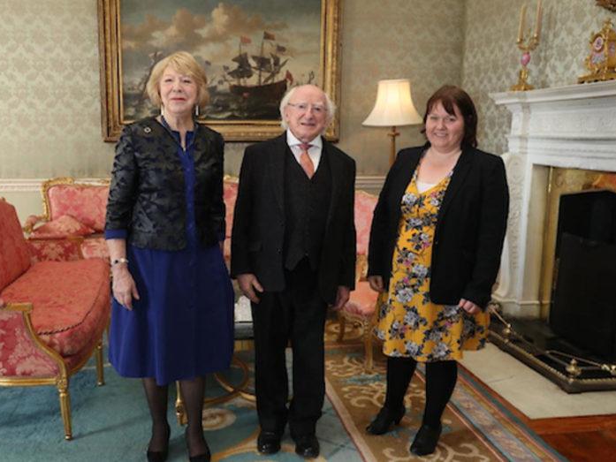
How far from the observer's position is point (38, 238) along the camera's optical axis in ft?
12.1

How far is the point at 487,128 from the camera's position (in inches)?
176

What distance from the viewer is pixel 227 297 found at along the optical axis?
2040 millimetres

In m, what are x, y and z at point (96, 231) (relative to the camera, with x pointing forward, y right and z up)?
(4.43, -1.66, 0.00)

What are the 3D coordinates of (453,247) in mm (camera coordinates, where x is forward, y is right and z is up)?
(1980, 514, -59)

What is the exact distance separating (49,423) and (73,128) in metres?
2.75

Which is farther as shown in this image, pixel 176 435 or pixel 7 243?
pixel 7 243

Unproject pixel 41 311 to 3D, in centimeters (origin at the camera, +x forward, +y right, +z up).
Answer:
(249, -118, -36)

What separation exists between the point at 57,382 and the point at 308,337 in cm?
105

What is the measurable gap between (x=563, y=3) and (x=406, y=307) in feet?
8.69

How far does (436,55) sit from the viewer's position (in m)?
4.93

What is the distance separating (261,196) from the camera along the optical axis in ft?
6.60

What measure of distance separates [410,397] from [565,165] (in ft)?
6.03

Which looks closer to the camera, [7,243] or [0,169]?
[7,243]

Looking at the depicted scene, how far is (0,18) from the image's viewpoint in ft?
13.9

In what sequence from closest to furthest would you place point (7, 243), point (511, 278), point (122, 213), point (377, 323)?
point (122, 213), point (377, 323), point (7, 243), point (511, 278)

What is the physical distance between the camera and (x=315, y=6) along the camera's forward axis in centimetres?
463

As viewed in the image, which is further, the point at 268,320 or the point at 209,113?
the point at 209,113

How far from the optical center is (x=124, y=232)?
1.86 m

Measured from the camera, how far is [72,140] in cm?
453

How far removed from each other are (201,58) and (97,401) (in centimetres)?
289

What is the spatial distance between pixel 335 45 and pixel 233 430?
11.0 feet

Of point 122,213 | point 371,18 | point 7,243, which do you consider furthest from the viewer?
point 371,18
